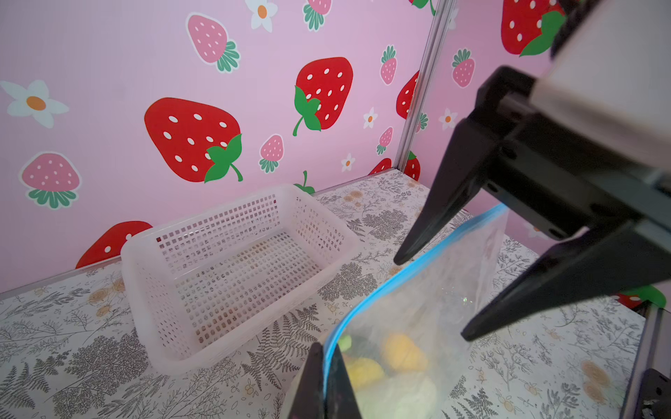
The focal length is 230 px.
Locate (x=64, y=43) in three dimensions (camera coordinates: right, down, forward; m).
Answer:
(-0.379, -0.242, 0.341)

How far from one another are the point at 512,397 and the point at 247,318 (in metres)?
0.453

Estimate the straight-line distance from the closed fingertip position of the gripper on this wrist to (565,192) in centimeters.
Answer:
12.3

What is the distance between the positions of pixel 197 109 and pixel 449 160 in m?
0.517

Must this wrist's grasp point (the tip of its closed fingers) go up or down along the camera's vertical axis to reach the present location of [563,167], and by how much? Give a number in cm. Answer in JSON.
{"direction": "up", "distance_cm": 7.1}

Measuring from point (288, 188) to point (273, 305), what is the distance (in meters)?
0.299

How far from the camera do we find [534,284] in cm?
10.2

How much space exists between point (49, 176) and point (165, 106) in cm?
21.7

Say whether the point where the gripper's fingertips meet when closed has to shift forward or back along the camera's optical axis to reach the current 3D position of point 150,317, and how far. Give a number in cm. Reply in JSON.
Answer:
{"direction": "forward", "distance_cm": 21.9}

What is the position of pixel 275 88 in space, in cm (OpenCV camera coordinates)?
(-11.7, -28.7, 54.4)

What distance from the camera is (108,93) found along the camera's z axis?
1.288 ft

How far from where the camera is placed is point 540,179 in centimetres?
10.8

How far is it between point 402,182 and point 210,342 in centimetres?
72.6

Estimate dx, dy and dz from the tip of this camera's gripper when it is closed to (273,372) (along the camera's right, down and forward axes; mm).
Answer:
(-81, 172, 273)

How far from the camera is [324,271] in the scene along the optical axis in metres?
0.389

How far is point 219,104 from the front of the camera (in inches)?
19.51

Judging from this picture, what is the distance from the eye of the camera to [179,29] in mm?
402

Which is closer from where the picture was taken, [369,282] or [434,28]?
[369,282]

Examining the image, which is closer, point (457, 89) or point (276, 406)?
point (276, 406)

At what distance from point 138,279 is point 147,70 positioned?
33.2 centimetres

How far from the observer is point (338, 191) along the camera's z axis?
766 millimetres

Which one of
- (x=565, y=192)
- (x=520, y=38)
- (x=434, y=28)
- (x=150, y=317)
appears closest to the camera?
(x=565, y=192)

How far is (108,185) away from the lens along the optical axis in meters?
0.454

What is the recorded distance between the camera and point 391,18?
2.042 feet

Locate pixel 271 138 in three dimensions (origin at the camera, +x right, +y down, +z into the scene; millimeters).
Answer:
(-141, -195, 600)

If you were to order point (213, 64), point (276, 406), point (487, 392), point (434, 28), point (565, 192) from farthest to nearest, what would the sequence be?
point (434, 28)
point (213, 64)
point (487, 392)
point (276, 406)
point (565, 192)

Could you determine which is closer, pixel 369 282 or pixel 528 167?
pixel 528 167
